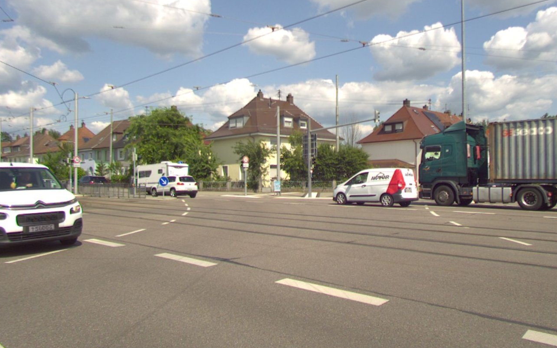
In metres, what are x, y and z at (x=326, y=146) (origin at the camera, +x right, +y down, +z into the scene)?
(4.95, -2.75, 43.82)

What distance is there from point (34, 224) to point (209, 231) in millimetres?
4341

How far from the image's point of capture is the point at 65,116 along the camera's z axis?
31360 mm

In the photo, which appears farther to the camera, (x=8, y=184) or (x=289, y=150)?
(x=289, y=150)

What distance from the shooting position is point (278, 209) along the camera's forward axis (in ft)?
63.7

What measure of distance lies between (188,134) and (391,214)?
42069 millimetres

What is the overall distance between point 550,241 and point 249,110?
1745 inches

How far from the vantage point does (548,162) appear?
16768mm

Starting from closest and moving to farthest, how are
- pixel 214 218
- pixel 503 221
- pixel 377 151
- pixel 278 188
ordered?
pixel 503 221
pixel 214 218
pixel 278 188
pixel 377 151

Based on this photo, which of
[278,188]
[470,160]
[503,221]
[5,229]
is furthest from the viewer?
[278,188]

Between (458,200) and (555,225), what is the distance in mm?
7823

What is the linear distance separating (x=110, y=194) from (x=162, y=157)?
2092 cm

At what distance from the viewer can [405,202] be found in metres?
17.9

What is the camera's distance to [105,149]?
68.5m

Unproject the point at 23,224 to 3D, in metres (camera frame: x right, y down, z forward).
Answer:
(-4.98, 0.96, 8.73)

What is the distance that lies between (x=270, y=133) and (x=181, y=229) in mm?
35250

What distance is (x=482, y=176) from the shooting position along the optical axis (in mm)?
18633

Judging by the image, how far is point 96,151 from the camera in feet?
230

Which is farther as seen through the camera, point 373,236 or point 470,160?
point 470,160

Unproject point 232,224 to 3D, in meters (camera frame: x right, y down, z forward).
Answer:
(-1.45, 1.54, 13.66)

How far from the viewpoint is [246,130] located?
48339 millimetres

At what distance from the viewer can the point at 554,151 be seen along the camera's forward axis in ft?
54.5

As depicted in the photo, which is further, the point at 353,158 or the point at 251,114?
the point at 251,114
